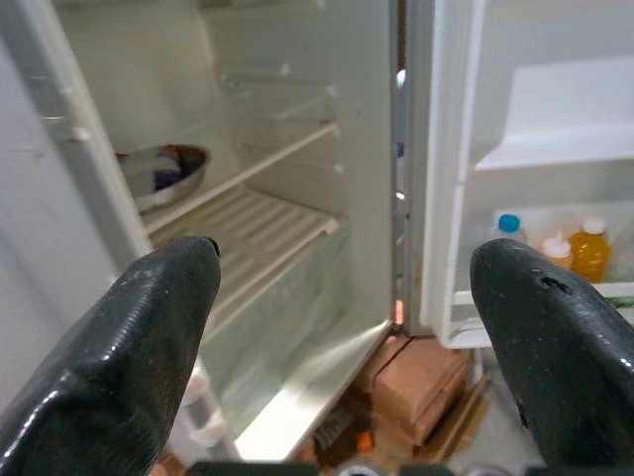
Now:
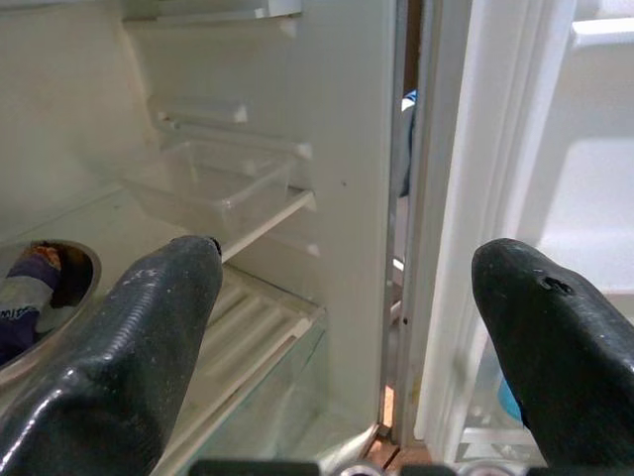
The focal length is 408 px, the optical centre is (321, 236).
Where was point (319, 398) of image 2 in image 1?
[344, 299]
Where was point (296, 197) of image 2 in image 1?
[325, 126]
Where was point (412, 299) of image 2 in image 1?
[411, 198]
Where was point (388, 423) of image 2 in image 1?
[400, 322]
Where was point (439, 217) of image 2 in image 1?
[425, 128]
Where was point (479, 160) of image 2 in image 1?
[446, 78]
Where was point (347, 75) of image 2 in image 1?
[359, 32]
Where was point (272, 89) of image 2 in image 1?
[308, 47]
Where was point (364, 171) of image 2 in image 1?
[372, 100]
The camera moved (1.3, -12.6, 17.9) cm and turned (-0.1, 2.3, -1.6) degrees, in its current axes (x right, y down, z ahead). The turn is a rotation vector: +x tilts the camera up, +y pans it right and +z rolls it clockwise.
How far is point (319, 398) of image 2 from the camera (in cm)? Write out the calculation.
In image 1: (344, 299)
Lens distortion: small
Corrected for the turn = (344, 299) rotated by (0.1, -2.3, 1.6) degrees = (326, 299)
Parallax in y = 299 - 398 = -99 px
Pixels from centre = 299 - 236 = 63 px
Depth = (focal length × move down - pixels from centre × move ahead) / parallax = (408 × (-12.6) - 63 × 17.9) / (-99) = (-5140.8 - 1127.7) / (-99) = -6268.5 / (-99) = 63.3 cm
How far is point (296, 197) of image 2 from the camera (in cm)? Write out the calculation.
In image 1: (325, 126)
Lens distortion: small
Corrected for the turn = (325, 126) rotated by (0.1, -2.3, 1.6) degrees = (312, 125)
Parallax in y = 125 - 197 = -72 px
Pixels from centre = 125 - 236 = -111 px
Depth = (focal length × move down - pixels from centre × move ahead) / parallax = (408 × (-12.6) - (-111) × 17.9) / (-72) = (-5140.8 - (-1986.9)) / (-72) = -3153.9 / (-72) = 43.8 cm
